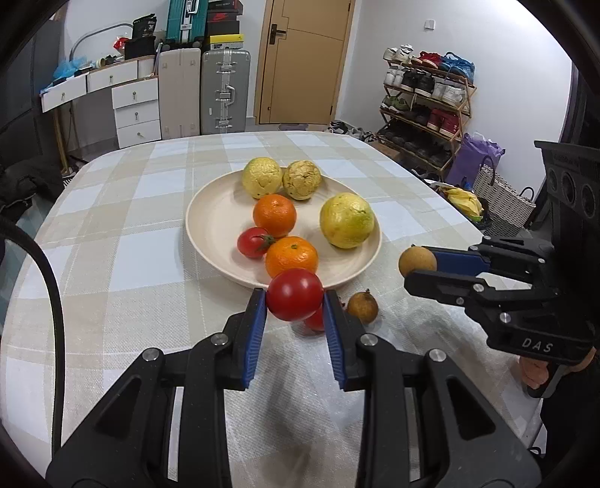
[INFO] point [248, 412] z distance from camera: 12 cm.
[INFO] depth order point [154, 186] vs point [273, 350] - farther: Point [154, 186].
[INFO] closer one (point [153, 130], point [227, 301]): Point [227, 301].
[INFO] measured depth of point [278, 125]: 247 cm.
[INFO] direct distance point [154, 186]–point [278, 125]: 246 cm.
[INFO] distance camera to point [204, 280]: 21 cm.
